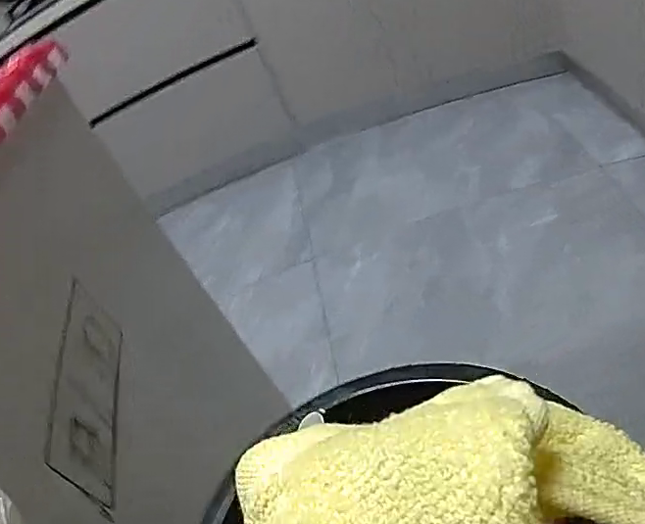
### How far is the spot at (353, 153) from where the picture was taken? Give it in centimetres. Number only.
182.4

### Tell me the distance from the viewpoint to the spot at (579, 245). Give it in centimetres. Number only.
125.7

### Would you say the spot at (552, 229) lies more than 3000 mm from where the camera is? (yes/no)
No.

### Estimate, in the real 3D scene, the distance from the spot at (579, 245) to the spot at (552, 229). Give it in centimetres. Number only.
8.1

